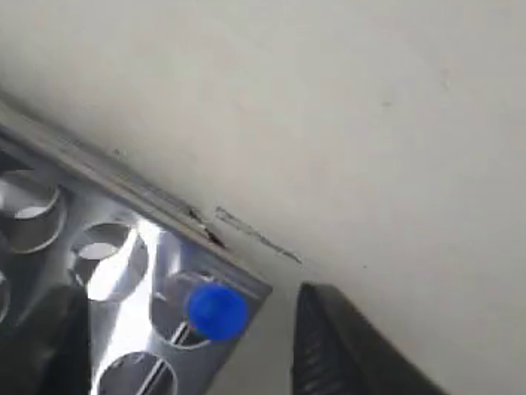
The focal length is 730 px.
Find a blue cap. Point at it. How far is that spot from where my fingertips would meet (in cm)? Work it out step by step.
Where the fingertips would meet: pixel (195, 337), depth ≈ 12.0 cm
Blue cap: pixel (216, 306), depth ≈ 16.5 cm
Ahead = object depth − fingertip depth = 16.5 − 12.0 = 4.5 cm
Right of the fingertips ≈ 0.4 cm
Down from the fingertips ≈ 0.5 cm
Distance = √(ahead² + right² + down²) = √(4.5² + 0.4² + 0.5²) = 4.5 cm
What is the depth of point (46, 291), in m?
0.190
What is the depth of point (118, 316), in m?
0.194
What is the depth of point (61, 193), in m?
0.187
